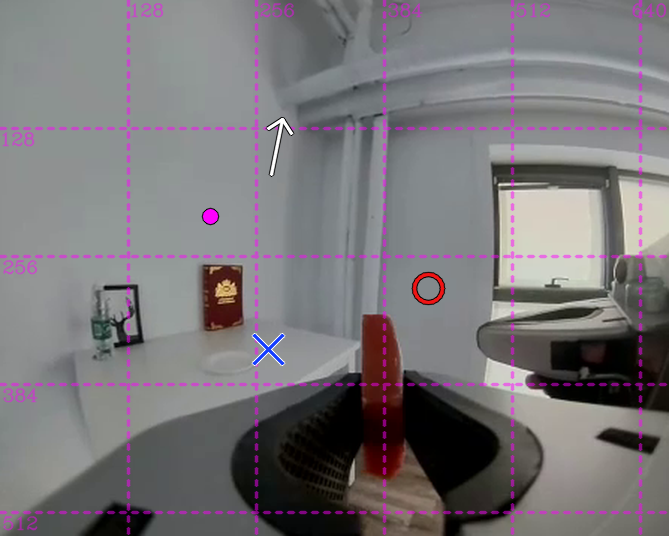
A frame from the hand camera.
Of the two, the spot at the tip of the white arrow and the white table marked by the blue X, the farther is the spot at the tip of the white arrow.
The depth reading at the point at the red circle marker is 116.9 centimetres.
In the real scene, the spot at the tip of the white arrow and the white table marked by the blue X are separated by 122.1 centimetres, point to point.
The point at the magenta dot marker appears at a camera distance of 91.1 centimetres.
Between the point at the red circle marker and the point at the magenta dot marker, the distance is 112.7 centimetres.
